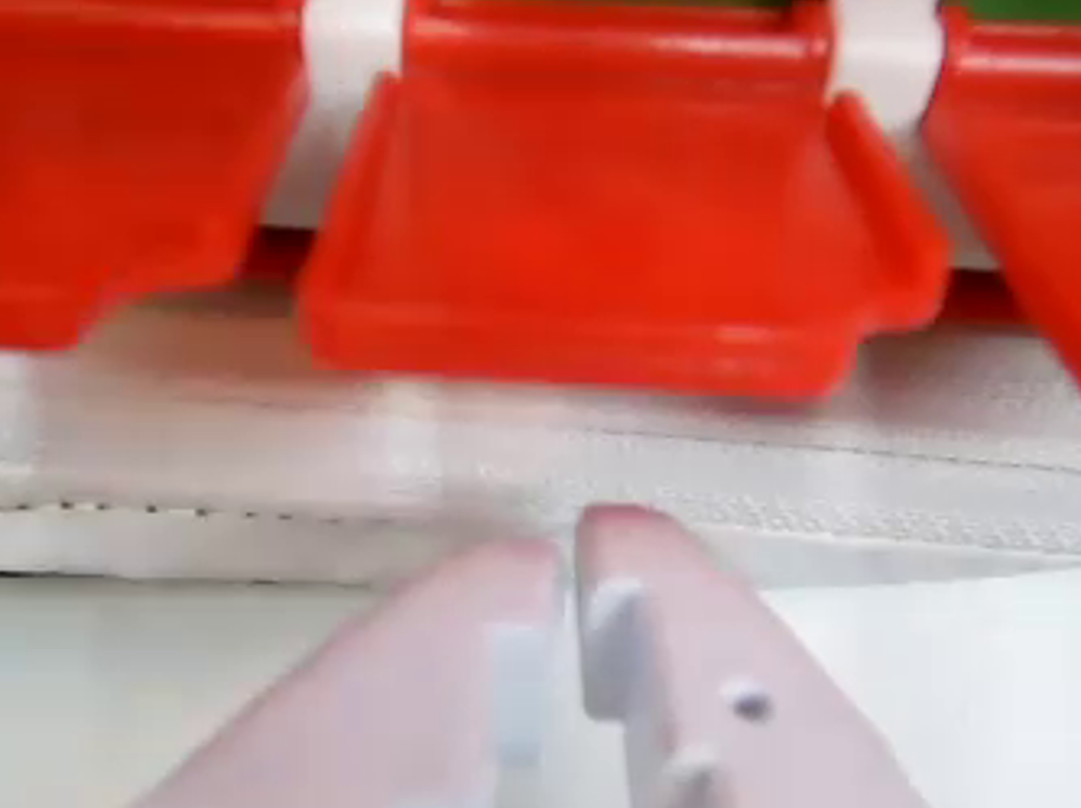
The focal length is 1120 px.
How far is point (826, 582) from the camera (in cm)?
9.8
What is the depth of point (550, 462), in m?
0.092
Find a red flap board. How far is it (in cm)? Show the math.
Pixel: (618, 196)
Edges: (338, 188), (922, 203)
Apparent size = √((922 - 338)² + (203 - 188)²) = 584 px
True size ≈ 2.9 cm
Distance = focal length · true size / apparent size = 1120 · 2.9 / 584 = 5.6 cm
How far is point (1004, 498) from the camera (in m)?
0.090
